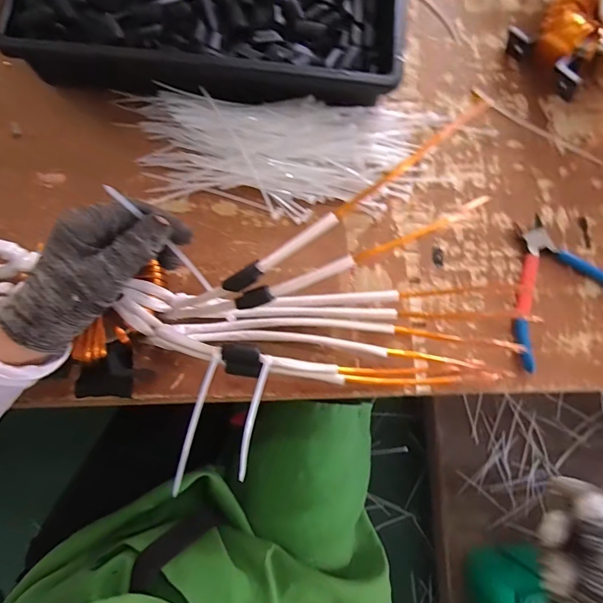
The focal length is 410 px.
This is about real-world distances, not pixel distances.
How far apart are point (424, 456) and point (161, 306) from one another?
92.6cm

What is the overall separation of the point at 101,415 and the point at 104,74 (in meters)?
0.40

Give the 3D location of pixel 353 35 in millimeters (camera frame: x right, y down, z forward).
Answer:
(54, -278, 435)

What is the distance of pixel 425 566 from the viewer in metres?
1.01

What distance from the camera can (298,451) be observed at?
0.47m

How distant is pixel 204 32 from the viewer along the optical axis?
0.41 m

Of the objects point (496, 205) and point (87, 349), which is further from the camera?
point (496, 205)

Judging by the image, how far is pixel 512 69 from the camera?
0.47 m

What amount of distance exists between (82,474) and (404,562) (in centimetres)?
86.8

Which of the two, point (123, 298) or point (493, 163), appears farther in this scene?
point (493, 163)

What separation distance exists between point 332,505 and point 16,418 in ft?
1.13

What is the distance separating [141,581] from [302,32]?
0.54 metres

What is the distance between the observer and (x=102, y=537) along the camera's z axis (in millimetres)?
415

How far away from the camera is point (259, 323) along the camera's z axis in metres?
0.37

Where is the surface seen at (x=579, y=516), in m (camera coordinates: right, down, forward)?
(0.194, 0.151, 0.291)

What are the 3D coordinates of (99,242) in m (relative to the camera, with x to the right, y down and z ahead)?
(-0.137, -0.040, 0.274)

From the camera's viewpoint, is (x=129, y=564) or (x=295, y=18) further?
(x=295, y=18)

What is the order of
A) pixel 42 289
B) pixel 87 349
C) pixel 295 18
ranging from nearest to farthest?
pixel 42 289, pixel 87 349, pixel 295 18

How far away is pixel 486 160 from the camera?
17.18 inches

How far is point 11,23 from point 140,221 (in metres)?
0.26

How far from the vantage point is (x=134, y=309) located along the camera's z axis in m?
0.33

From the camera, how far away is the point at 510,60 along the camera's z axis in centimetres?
46.6

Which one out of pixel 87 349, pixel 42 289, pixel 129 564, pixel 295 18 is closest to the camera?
pixel 42 289
